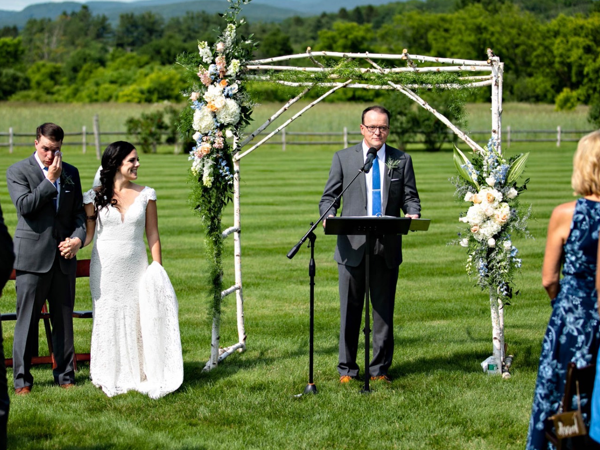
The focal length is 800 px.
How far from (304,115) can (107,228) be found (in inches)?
1839

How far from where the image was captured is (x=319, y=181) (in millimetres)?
26447

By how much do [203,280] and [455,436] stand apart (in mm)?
6902

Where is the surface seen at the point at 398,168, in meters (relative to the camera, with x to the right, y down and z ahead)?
(0.93, -0.53, 7.66)

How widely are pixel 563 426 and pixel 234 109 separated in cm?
456

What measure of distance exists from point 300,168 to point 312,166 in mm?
1078

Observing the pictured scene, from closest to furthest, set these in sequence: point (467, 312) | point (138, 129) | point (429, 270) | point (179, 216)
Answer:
point (467, 312) < point (429, 270) < point (179, 216) < point (138, 129)

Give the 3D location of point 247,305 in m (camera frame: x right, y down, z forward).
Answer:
(-0.73, 1.12, 11.14)

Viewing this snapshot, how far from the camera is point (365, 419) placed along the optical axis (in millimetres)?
6610

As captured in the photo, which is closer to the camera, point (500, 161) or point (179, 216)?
point (500, 161)

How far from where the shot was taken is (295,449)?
5955mm

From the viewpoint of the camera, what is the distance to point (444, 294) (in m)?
11.9

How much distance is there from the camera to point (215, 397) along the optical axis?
720 cm

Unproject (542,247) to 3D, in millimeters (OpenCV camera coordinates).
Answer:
(4634, 437, 15638)

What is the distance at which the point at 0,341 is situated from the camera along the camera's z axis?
15.7 feet

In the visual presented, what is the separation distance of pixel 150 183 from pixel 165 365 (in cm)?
1778

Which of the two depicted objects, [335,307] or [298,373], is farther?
[335,307]

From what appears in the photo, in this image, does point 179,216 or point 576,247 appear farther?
point 179,216

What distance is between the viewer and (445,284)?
41.5 ft

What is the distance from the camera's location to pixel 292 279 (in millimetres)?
12930

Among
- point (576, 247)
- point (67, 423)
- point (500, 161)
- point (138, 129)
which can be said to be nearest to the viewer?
point (576, 247)

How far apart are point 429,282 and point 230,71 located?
20.4ft

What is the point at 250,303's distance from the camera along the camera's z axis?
1127 centimetres
